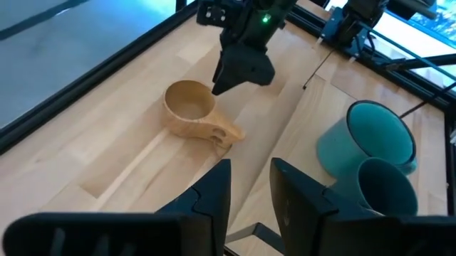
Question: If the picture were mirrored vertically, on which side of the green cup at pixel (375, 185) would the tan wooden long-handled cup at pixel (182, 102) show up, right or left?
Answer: left

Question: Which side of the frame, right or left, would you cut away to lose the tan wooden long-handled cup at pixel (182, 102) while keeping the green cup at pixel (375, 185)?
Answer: left

